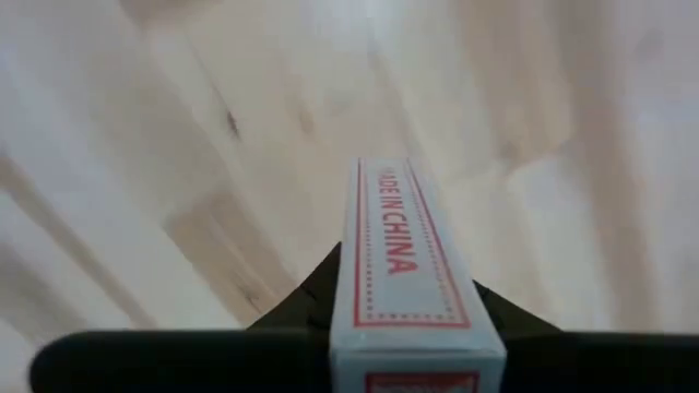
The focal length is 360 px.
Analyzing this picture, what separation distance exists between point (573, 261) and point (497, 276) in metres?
0.06

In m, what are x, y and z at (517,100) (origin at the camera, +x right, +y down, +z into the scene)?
(0.088, -0.051, 0.185)

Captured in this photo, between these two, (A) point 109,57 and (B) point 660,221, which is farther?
(B) point 660,221

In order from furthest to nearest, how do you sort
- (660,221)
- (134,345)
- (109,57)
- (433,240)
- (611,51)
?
(660,221) → (611,51) → (109,57) → (433,240) → (134,345)

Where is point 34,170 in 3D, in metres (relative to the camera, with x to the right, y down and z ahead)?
(-0.132, -0.012, 0.147)

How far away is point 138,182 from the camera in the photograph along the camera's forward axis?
0.518 feet

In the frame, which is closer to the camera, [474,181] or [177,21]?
[177,21]

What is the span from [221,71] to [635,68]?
218 mm

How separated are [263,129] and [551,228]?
18.2 centimetres

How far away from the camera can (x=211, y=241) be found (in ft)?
0.57

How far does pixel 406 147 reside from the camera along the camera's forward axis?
18.1 cm

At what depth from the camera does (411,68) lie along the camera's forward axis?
0.551 feet

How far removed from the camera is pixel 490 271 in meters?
0.22

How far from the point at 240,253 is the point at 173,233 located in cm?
3.3

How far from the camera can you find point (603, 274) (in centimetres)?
24.4

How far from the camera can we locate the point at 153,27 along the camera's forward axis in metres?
0.14

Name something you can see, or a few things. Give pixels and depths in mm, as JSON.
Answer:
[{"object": "red-white card box", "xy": [410, 268], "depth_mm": 67}]

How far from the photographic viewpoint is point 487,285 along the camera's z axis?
22.3 centimetres
